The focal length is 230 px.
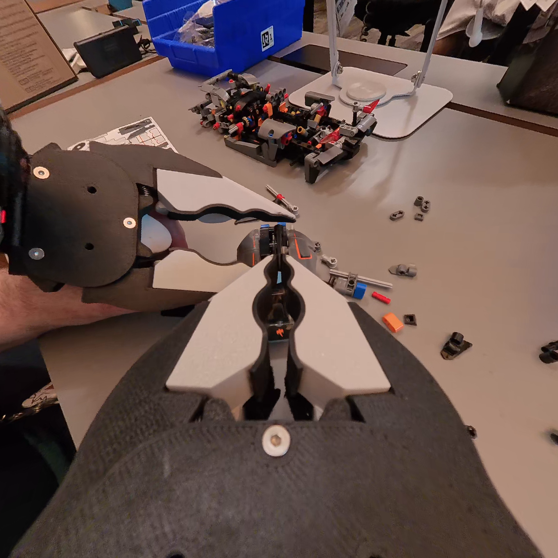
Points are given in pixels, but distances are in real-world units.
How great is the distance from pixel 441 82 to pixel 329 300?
20.29 inches

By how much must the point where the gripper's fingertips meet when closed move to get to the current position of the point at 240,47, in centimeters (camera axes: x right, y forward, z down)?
(-7.7, 30.9, -44.1)

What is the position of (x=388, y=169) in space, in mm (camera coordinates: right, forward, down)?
(137, 293, -137)

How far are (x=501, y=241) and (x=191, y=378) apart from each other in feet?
0.955

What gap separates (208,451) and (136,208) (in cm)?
13.1

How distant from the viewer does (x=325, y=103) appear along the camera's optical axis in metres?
0.309

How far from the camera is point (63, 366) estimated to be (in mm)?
201

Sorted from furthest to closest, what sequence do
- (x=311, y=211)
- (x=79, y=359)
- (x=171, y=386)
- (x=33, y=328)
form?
(x=311, y=211) > (x=79, y=359) > (x=33, y=328) > (x=171, y=386)

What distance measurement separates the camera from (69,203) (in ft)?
0.394

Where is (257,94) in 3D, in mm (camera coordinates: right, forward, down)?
(-32, 341, -269)

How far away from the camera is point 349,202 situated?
27.1 centimetres

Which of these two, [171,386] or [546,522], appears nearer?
[171,386]

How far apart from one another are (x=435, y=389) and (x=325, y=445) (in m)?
0.037

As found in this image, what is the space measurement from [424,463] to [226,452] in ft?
0.129

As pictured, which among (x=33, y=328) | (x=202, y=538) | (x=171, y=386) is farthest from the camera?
(x=33, y=328)

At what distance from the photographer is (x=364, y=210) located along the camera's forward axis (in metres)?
0.261

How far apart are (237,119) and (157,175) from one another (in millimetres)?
266

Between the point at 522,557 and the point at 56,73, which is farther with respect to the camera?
the point at 56,73

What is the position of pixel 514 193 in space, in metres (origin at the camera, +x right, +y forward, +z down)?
(0.254, 0.252, -0.092)

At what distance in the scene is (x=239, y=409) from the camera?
0.561 feet

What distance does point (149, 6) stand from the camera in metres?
0.475

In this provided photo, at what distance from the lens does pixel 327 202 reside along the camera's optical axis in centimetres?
27.3

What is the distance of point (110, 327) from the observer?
21.5 cm

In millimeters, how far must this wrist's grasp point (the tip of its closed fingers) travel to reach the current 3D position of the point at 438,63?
557

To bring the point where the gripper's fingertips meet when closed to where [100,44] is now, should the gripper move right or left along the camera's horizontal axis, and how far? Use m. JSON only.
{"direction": "left", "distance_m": 0.391}

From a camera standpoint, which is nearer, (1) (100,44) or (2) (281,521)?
(2) (281,521)

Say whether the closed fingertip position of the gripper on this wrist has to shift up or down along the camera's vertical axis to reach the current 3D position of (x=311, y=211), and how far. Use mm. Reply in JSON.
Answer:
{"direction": "up", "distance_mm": 63}
